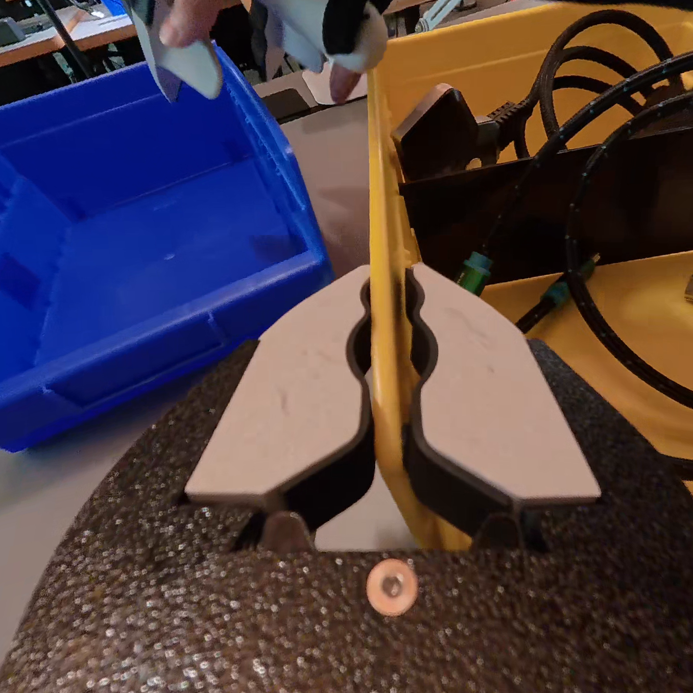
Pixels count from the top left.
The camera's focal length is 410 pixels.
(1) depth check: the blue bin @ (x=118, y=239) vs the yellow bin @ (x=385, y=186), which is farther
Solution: The blue bin, by depth.
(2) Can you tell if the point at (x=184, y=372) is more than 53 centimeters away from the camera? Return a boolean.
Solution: False
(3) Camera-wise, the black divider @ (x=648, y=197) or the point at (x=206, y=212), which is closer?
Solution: Going with the black divider @ (x=648, y=197).
